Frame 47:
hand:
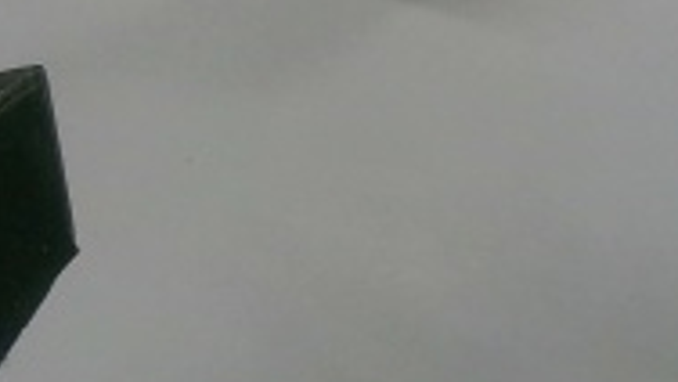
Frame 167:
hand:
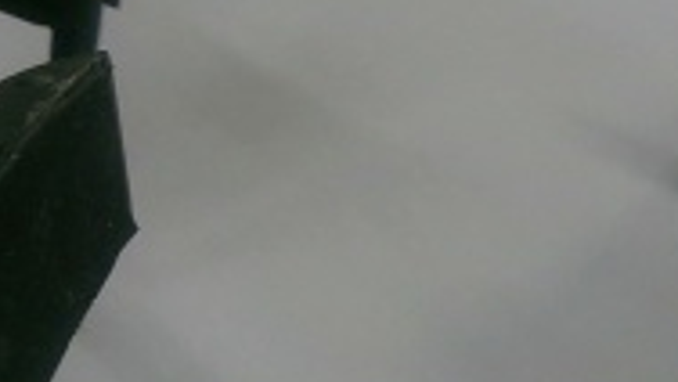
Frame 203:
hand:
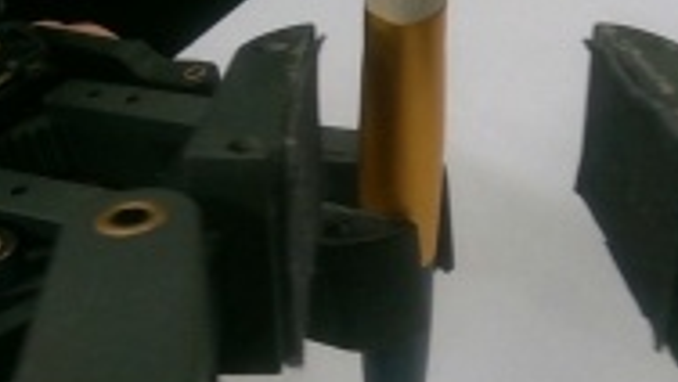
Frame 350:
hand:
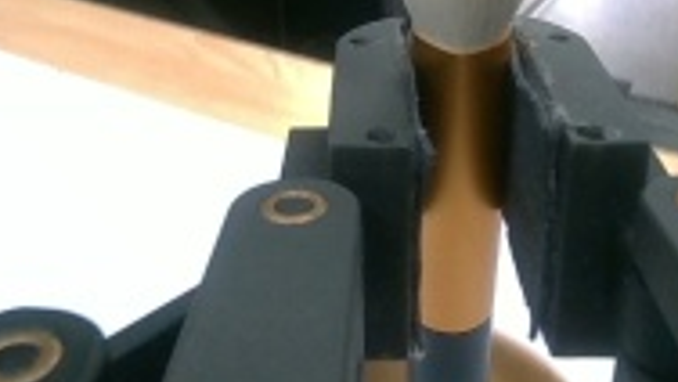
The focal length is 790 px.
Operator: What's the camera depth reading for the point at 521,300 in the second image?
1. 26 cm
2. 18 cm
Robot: 1
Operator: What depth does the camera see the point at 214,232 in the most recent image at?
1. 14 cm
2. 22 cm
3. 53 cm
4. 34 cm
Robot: 4
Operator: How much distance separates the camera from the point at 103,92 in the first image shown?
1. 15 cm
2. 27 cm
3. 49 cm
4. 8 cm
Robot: 2
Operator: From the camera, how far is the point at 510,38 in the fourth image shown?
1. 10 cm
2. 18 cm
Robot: 1
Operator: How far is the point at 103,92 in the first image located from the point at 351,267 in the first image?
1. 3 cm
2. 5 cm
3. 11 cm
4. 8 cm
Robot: 3
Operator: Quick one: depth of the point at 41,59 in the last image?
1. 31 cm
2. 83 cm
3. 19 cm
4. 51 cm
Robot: 4
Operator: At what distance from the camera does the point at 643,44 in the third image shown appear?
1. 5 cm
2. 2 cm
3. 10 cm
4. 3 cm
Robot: 3
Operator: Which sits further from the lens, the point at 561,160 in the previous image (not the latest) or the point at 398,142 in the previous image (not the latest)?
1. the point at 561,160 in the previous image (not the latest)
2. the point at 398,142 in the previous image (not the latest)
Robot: 1
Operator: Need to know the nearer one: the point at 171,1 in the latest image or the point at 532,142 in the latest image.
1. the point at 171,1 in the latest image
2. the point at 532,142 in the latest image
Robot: 2
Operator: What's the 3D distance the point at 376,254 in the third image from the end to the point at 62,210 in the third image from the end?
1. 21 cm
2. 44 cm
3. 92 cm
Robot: 1
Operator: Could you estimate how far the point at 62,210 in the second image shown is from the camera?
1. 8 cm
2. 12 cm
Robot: 1
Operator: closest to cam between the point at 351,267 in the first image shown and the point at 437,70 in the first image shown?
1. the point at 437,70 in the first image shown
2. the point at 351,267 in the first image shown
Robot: 2
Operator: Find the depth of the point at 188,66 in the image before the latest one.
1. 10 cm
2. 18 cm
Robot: 2
